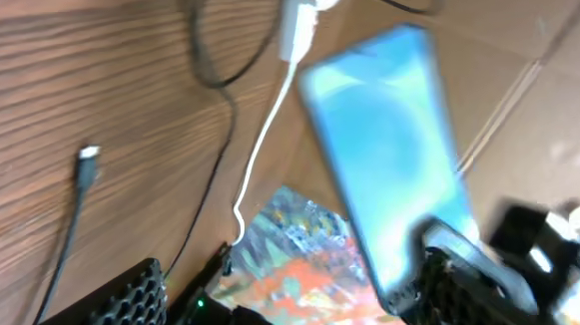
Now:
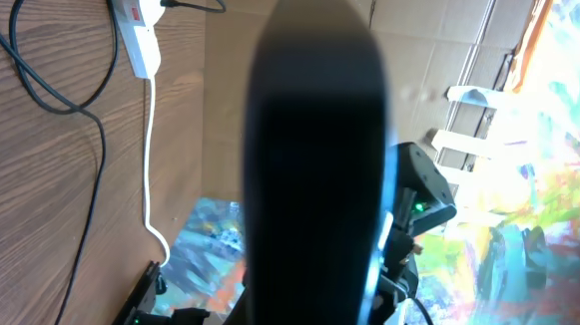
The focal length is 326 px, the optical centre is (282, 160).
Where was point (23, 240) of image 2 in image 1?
[137, 213]
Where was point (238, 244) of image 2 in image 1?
[301, 242]
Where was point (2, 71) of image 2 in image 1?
[175, 33]
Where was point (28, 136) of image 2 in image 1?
[175, 107]
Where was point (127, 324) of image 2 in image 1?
[191, 303]
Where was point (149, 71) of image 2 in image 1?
[295, 53]
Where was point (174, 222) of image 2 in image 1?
[255, 207]
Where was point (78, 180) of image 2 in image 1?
[198, 158]
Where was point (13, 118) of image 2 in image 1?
[169, 86]
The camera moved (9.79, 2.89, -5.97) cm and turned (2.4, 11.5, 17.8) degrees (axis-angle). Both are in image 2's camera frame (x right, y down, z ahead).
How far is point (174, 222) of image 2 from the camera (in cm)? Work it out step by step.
Match in image 1: (255, 207)
Lens distortion: small
Corrected for the turn = (255, 207) rotated by (-2.4, -11.5, -17.8) degrees = (207, 239)
Disparity in x = 207 − 174 = 33 px
Pixels from centre = 207 − 282 = -75 px
Depth = (focal length × move right − pixels from centre × move ahead) / disparity = (326 × 9.79 − (-75) × (-5.97)) / 33 = (3191.54 − 447.75) / 33 = 2743.79 / 33 = 83.1 cm
